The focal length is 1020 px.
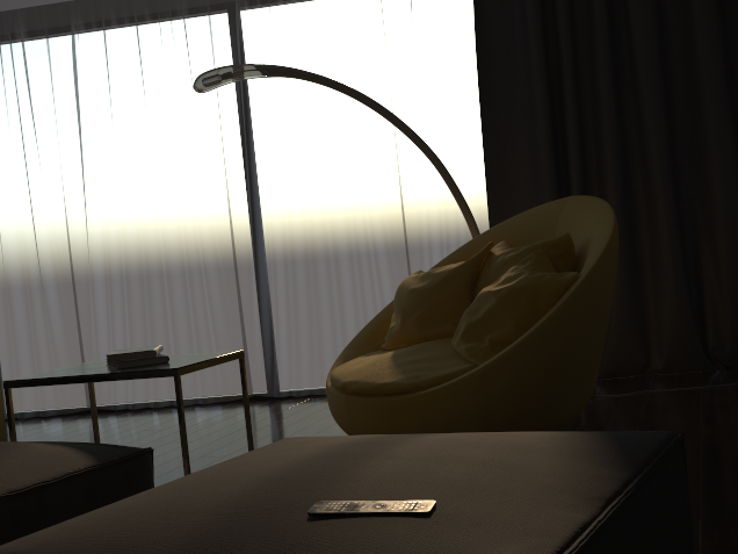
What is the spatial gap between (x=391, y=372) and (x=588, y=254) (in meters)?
0.85

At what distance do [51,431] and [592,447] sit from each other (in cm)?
474

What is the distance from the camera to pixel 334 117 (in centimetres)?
632

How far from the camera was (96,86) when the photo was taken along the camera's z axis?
6604 mm

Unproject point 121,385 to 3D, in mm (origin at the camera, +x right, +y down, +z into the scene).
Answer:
(-1584, 693, 6675)

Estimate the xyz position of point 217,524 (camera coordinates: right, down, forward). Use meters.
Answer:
(-0.25, 0.41, 1.71)

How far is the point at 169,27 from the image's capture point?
652 centimetres

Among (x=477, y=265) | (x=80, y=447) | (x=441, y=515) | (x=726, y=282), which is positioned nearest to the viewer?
(x=441, y=515)

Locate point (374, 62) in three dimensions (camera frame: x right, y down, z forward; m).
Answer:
(0.04, -1.31, 6.23)

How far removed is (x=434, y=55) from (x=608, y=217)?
260 cm

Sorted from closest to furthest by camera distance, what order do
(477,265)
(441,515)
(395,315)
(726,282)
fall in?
(441,515), (477,265), (395,315), (726,282)

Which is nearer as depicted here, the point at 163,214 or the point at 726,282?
the point at 726,282

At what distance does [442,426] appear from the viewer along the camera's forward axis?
3.49 m

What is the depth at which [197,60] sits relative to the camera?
648 cm

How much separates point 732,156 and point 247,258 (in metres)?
2.98

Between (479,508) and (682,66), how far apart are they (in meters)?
4.49

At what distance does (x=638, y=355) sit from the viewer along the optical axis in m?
5.68

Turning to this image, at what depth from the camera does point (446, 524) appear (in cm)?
156

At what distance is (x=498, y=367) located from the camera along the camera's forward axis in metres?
3.39

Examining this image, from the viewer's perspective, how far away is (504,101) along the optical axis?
5.72 metres

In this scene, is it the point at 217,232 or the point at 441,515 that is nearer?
the point at 441,515

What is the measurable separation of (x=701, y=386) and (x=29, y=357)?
425 cm

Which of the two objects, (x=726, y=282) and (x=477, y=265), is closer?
(x=477, y=265)
